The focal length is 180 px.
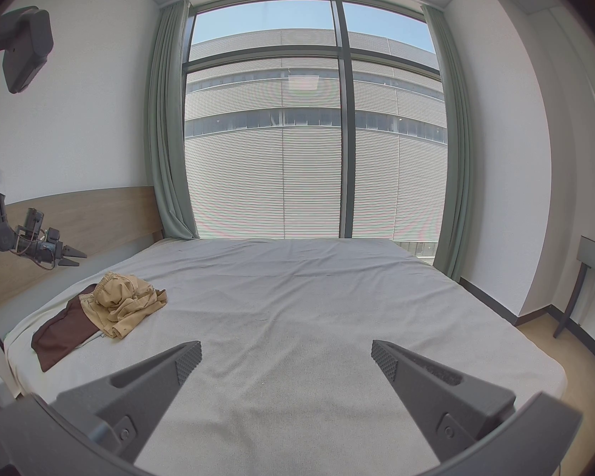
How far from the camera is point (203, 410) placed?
0.748 feet

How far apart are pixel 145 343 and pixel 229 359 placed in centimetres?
26.0

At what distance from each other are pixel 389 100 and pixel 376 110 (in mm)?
175

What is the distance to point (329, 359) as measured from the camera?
1.198ft

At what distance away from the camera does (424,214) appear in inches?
57.42

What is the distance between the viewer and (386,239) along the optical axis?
1446 millimetres

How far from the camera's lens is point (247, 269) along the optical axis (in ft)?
2.810

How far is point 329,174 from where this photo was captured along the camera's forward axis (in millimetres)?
1504

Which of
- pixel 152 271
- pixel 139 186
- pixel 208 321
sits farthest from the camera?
pixel 139 186

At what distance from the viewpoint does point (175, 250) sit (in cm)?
111.4

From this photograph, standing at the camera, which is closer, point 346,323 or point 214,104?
point 346,323

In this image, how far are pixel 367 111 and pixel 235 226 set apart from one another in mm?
1448

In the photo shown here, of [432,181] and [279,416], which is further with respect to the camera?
[432,181]

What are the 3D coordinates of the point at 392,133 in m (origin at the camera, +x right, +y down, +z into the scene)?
(0.783, -0.857, 1.321)

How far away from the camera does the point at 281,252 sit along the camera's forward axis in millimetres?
1126

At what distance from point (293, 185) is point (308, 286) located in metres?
1.012

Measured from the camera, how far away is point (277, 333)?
1.482 feet

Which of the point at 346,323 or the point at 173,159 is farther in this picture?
the point at 173,159

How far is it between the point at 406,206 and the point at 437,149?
61.7 centimetres

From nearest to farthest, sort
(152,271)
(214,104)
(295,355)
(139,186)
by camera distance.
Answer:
1. (295,355)
2. (152,271)
3. (139,186)
4. (214,104)

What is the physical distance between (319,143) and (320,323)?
1.399 metres

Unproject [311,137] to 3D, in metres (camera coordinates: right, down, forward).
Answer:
(0.120, -0.831, 1.424)

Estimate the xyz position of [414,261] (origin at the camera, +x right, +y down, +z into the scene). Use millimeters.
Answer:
(679, 128, 965)
